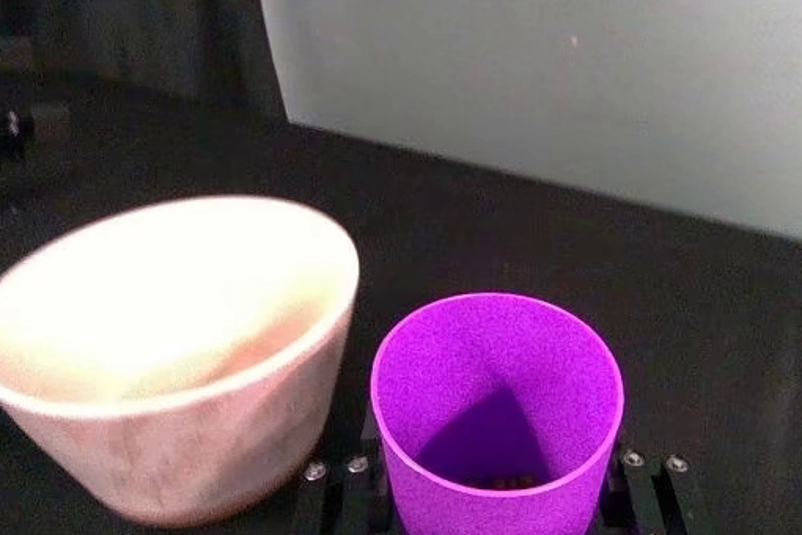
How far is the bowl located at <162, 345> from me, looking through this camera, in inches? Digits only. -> 11.2
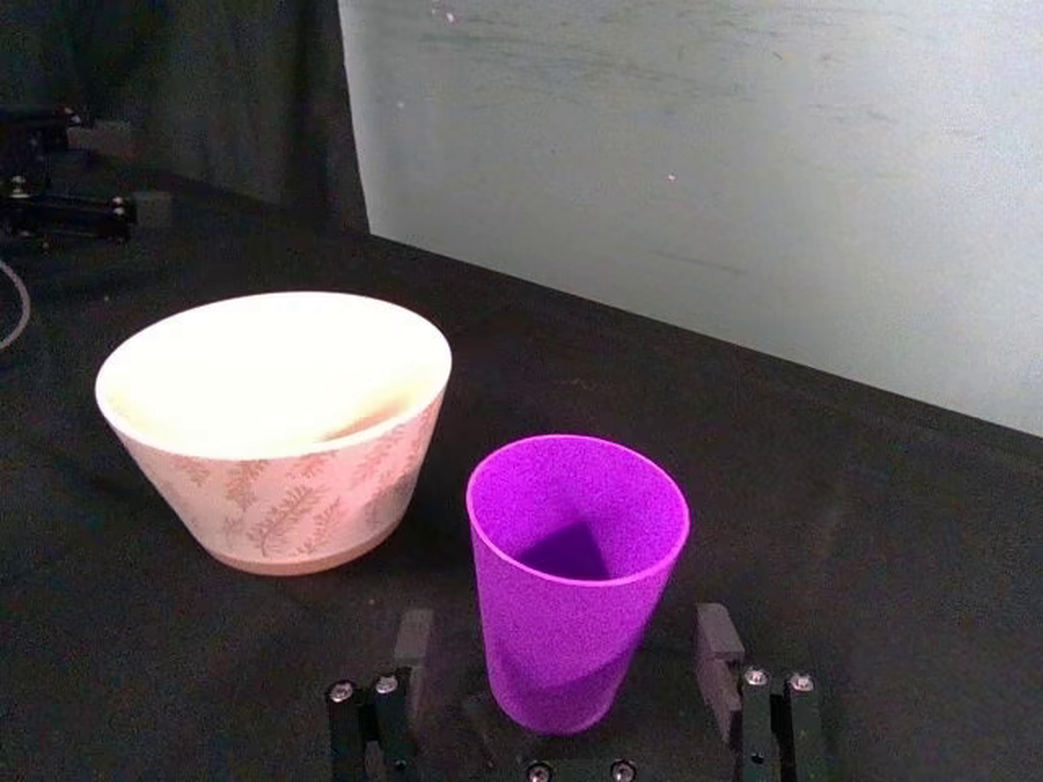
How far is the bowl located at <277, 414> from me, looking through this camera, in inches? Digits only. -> 12.6
